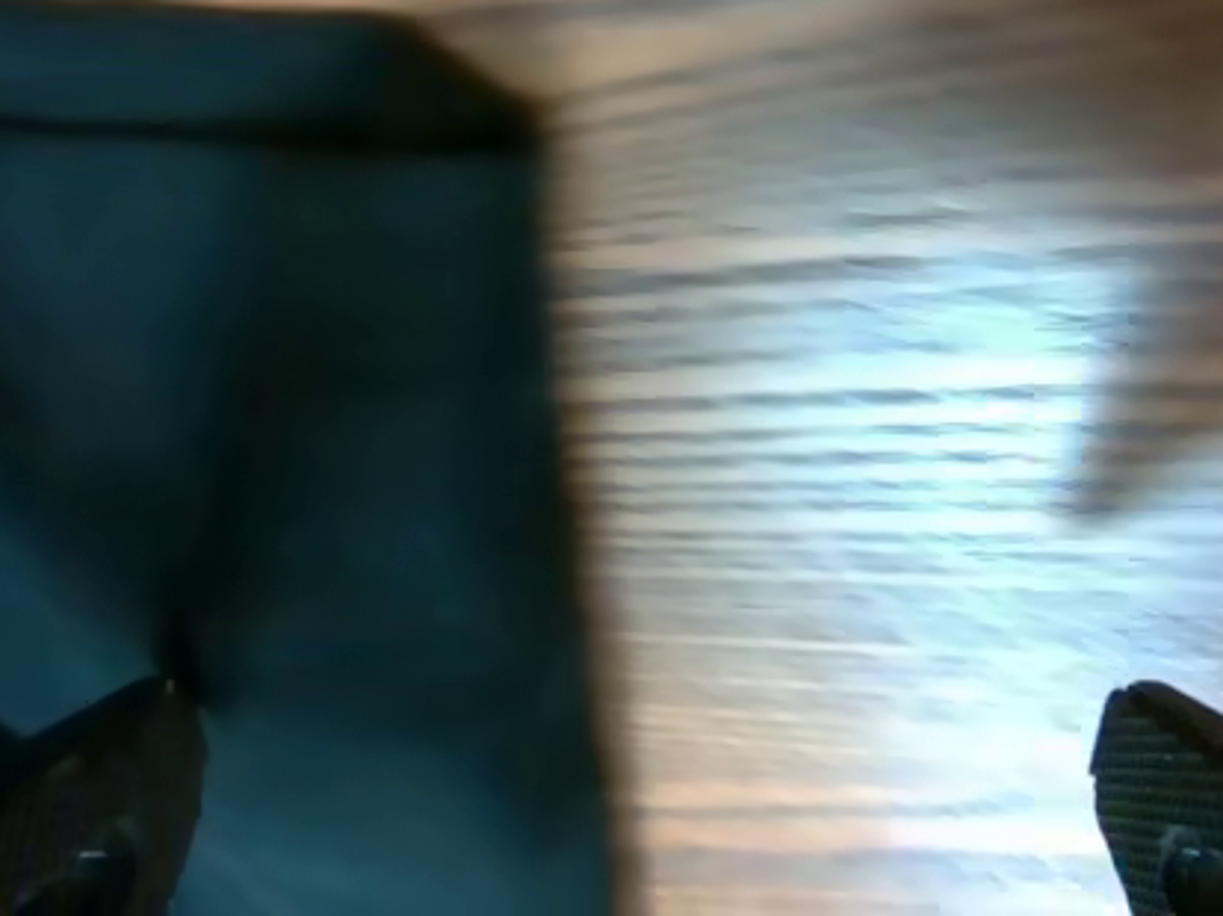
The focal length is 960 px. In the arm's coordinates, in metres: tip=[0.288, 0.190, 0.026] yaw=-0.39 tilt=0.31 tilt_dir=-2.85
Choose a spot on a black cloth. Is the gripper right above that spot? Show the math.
Black cloth: at (134, 415)
Spot straight below the gripper: (714, 497)
Offset right in the picture ≈ -0.079 m
Offset up in the picture ≈ 0.003 m
Picture right, in the arm's axes = (cos(yaw), sin(yaw)) = (cos(-0.39), sin(-0.39)) = (0.925, -0.380)
Picture up, in the arm's axes = (-sin(yaw), cos(yaw)) = (0.380, 0.925)
Move = offset right · picture right + offset up · picture up = -0.079 · (0.925, -0.380) + 0.003 · (0.380, 0.925) = (-0.072, 0.033) m
New position = tip + move = (0.288, 0.190) + (-0.072, 0.033) = (0.216, 0.223) m
Distance to move = √((-0.072)² + 0.033²) = 0.079 m
Lined up (within 0.02 m)? 0.079 ≥ 0.02, so no
